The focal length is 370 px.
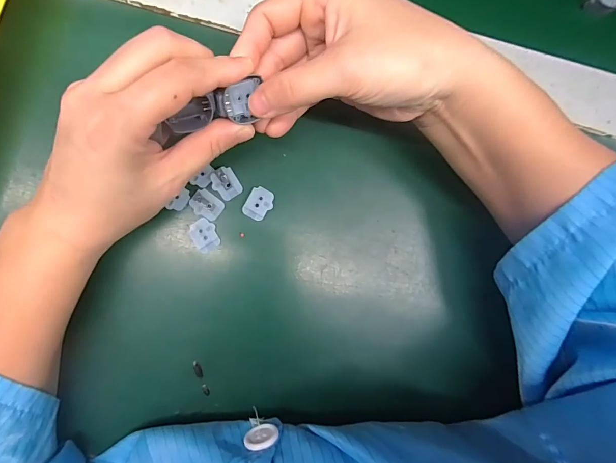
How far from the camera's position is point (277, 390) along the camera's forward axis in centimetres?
25.4

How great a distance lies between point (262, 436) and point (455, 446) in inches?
4.07

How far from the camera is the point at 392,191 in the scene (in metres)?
0.271

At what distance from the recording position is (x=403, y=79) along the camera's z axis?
0.565ft

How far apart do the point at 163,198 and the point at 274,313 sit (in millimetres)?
117

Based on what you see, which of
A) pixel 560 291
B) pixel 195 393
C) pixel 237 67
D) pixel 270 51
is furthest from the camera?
pixel 195 393

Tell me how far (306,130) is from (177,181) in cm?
11.1

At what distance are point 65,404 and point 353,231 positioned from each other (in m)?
0.223

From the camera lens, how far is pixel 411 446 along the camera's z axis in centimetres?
21.6

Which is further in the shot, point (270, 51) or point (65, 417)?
point (65, 417)

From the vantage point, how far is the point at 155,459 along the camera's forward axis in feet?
0.680

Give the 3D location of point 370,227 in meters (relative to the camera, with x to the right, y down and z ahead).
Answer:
(0.042, -0.004, 0.269)

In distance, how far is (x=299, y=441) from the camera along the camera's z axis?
0.726ft

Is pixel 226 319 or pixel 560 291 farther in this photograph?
pixel 226 319

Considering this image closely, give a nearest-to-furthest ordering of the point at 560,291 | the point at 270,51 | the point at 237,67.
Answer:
the point at 237,67 → the point at 270,51 → the point at 560,291

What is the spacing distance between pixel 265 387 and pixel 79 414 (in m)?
0.123

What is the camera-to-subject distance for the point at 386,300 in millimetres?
272

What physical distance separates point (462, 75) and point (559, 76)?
169 millimetres

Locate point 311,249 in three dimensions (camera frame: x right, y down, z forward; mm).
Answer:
(1, 12, 262)

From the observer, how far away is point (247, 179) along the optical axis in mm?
249

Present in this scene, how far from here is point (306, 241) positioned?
261 millimetres

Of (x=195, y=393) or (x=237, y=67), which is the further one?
(x=195, y=393)

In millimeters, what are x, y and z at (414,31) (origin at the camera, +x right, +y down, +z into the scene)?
(47, -91, 169)
